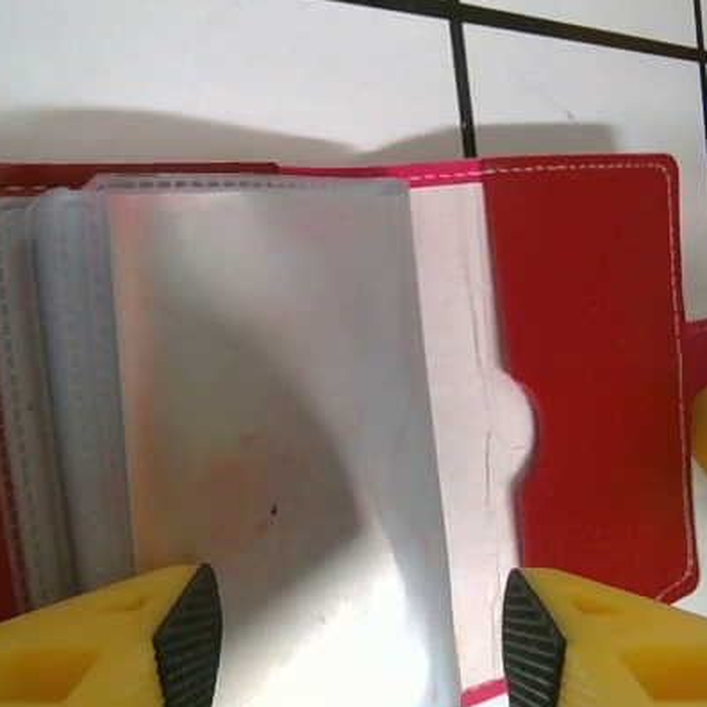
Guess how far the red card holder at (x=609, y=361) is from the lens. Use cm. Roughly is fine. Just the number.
15
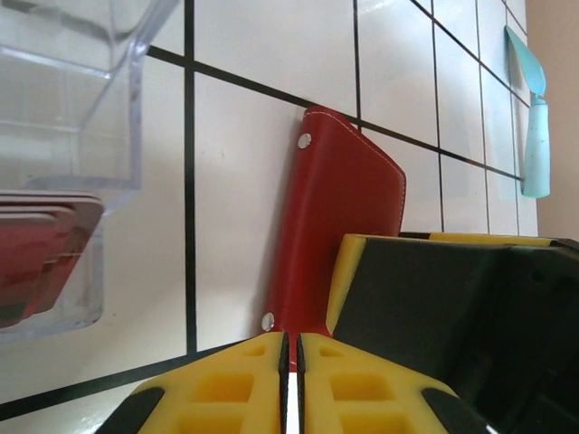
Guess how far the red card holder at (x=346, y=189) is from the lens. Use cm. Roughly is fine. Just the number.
16
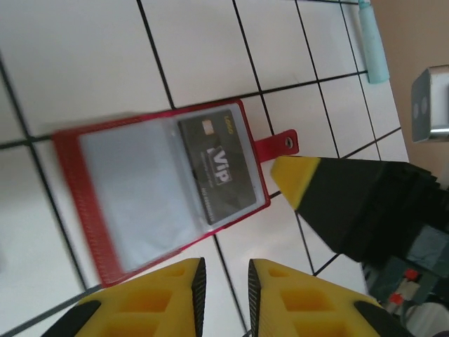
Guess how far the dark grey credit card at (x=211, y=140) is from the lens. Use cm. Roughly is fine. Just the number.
23
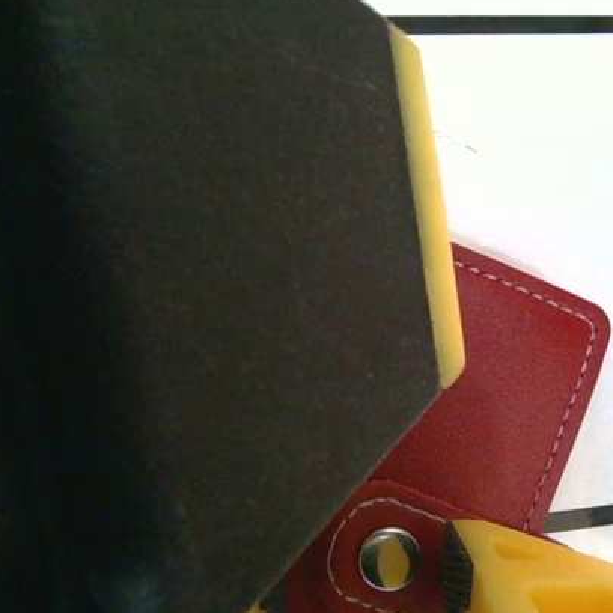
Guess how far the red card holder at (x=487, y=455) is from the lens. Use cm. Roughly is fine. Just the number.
10
